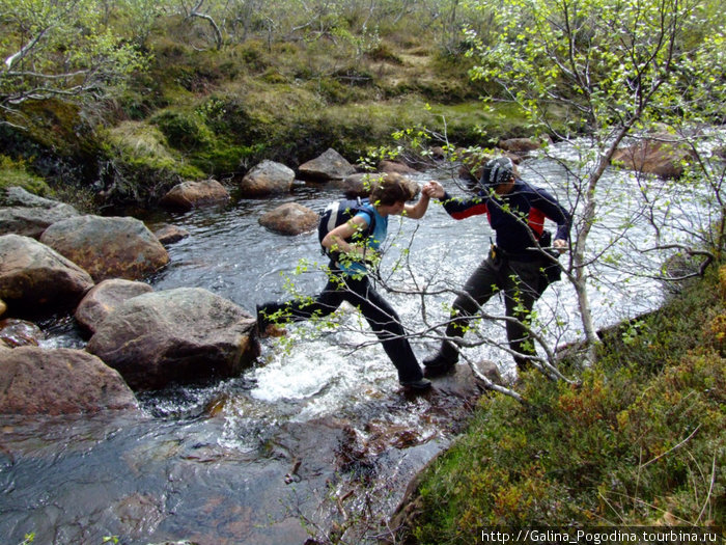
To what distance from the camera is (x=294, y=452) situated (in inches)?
171

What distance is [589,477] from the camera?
2.55 metres

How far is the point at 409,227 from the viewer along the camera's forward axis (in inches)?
436

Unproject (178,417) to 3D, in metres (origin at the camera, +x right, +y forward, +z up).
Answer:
(-1.99, 4.86, -1.57)

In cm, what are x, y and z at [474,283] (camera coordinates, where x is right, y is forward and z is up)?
(127, 512, -13)

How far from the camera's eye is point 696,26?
578 cm

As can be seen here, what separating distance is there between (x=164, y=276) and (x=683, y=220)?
11214 millimetres

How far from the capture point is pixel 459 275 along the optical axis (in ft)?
28.3

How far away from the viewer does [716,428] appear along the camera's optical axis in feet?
8.04

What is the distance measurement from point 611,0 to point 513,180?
77.6 inches

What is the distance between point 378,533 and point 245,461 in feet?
4.96

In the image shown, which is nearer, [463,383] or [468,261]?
[463,383]

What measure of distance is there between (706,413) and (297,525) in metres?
2.84

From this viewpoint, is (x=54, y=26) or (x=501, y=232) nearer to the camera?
(x=501, y=232)

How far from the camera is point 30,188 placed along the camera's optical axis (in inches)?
424

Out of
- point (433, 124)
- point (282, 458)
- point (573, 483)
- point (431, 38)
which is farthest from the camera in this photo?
point (431, 38)

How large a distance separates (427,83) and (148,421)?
27.3 metres

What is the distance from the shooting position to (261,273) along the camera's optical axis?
29.4ft

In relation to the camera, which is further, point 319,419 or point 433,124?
point 433,124

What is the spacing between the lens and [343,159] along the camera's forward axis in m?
17.6

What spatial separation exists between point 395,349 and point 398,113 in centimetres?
1816

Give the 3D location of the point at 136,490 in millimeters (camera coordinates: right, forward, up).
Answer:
(-1871, 3711, -1798)

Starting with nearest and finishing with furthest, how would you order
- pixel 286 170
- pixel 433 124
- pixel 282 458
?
pixel 282 458
pixel 286 170
pixel 433 124
